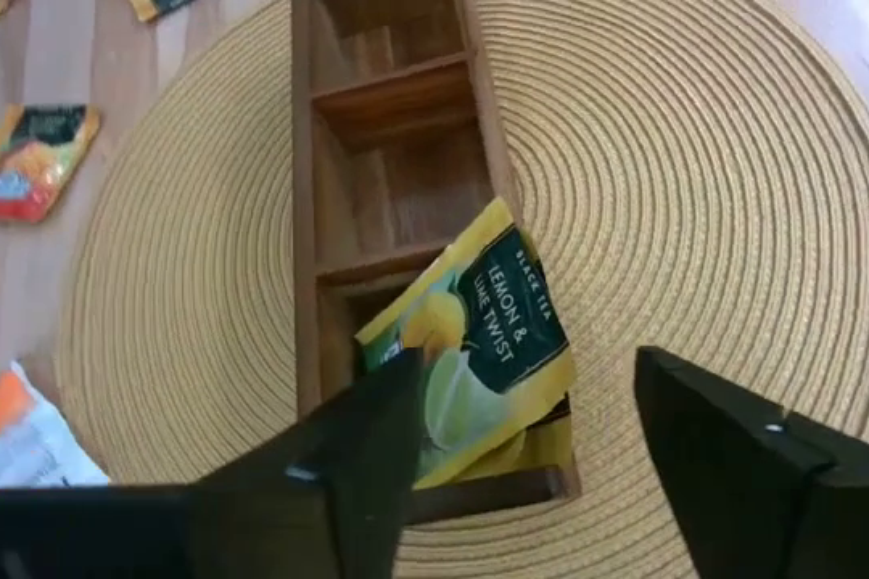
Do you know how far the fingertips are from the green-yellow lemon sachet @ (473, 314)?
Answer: 4.8 centimeters
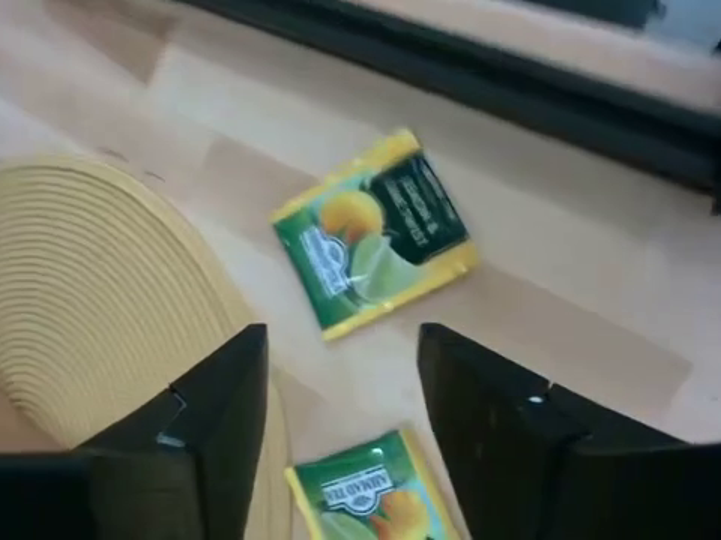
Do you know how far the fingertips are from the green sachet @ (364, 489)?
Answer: 13.5 centimeters
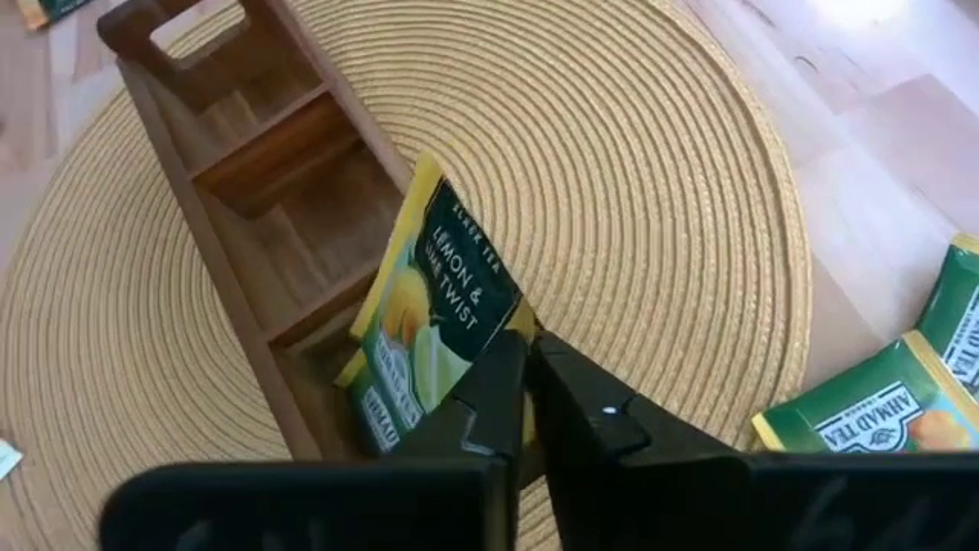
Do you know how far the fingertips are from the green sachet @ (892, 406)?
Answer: 14.0 centimeters
